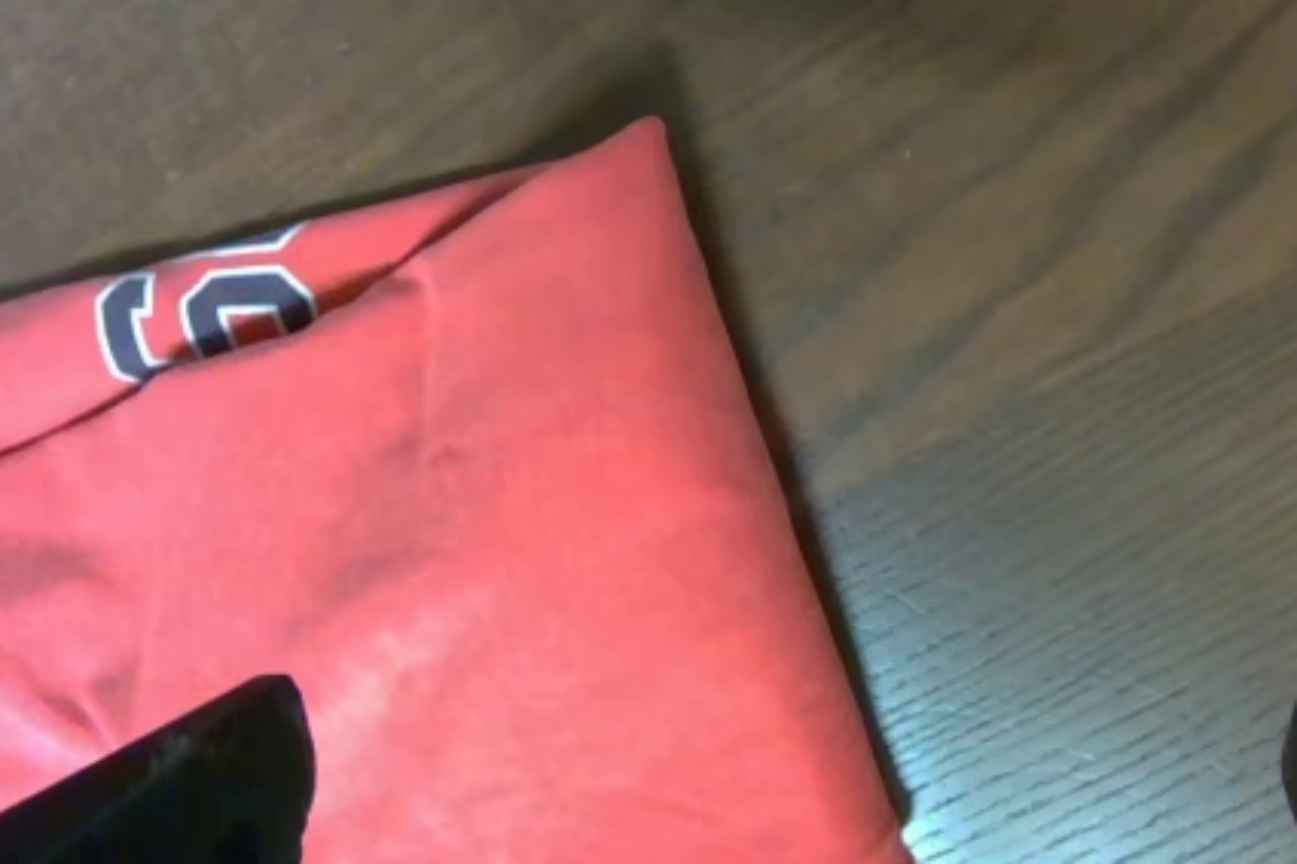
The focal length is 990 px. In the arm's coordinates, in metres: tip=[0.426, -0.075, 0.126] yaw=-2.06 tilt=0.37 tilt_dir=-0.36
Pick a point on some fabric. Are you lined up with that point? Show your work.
Fabric: at (355, 453)
Going straight down, the gripper lands at: (821, 503)
Gap right in the picture ≈ -0.097 m
Gap up in the picture ≈ 0.014 m
Picture right, in the arm's axes = (cos(yaw), sin(yaw)) = (cos(-2.06), sin(-2.06)) = (-0.470, -0.883)
Picture up, in the arm's axes = (-sin(yaw), cos(yaw)) = (0.883, -0.470)
Move = gap right × picture right + gap up × picture up = -0.097 × (-0.470, -0.883) + 0.014 × (0.883, -0.470) = (0.058, 0.079) m
Target = tip + move = (0.426, -0.075) + (0.058, 0.079) = (0.484, 0.004) m
Length of the move = √(0.058² + 0.079²) = 0.098 m
Lined up (within 0.02 m)? 0.098 ≥ 0.02, so no
